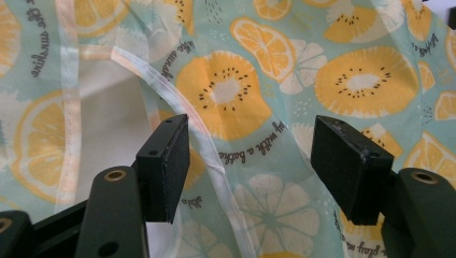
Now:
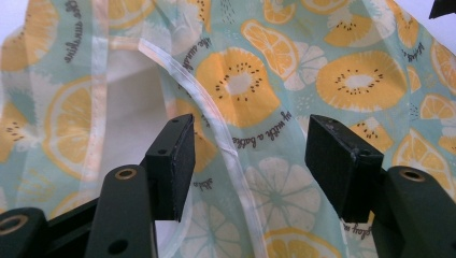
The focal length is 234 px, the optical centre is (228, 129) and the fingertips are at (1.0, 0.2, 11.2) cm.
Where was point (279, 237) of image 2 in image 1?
out of view
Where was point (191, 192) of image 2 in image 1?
[180, 210]
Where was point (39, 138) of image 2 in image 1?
[9, 159]
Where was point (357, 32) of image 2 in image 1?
[360, 26]
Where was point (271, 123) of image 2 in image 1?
[262, 135]
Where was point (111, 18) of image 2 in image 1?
[81, 26]
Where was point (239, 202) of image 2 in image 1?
[229, 223]
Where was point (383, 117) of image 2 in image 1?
[390, 123]
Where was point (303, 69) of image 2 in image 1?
[301, 69]
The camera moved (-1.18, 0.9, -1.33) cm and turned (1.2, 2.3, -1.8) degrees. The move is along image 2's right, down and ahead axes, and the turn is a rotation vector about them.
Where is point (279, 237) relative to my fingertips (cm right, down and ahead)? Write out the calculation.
Same point in image 1: out of view, so can't triangulate
Depth ≈ 12.3 cm
Right of the camera = (x - centre x) × depth / focal length = (279 - 228) × 12.3 / 234 = 2.7 cm
Down from the camera = (y - centre y) × depth / focal length = (237 - 129) × 12.3 / 234 = 5.7 cm
From the fingertips = (right, down, depth) - fingertips = (2.7, 5.7, 12.3) - (1.0, 0.2, 11.2) = (1.7, 5.5, 1.1) cm
If I closed now, would that point be between the fingertips? no
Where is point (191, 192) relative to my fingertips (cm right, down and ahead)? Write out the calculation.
Same point in image 1: (180, 210)
Lens distortion: small
Without the rotation = (180, 210) rotated by (-1.2, -2.3, 1.8) degrees = (167, 215)
Shift in x = 167 - 191 = -24 px
Pixels from centre = 167 - 228 = -61 px
Depth = (focal length × move right - pixels from centre × move ahead) / shift = (234 × (-1.18) - (-61) × (-1.33)) / (-24) = (-276.12 - 81.13) / (-24) = -357.25 / (-24) = 14.9 cm
Right of the camera = (x - centre x) × depth / focal length = (191 - 228) × 14.9 / 234 = -2.4 cm
Down from the camera = (y - centre y) × depth / focal length = (192 - 129) × 14.9 / 234 = 4.0 cm
From the fingertips = (right, down, depth) - fingertips = (-2.4, 4.0, 14.9) - (1.0, 0.2, 11.2) = (-3.4, 3.8, 3.7) cm
If I closed now, would that point be between the fingertips? no
